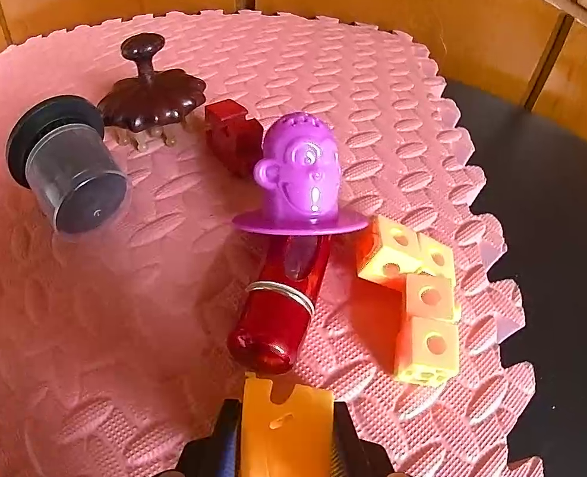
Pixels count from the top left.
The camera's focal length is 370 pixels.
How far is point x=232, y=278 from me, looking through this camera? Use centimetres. 15.7 centimeters
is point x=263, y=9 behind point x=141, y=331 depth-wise Yep
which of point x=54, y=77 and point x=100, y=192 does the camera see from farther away Point x=54, y=77
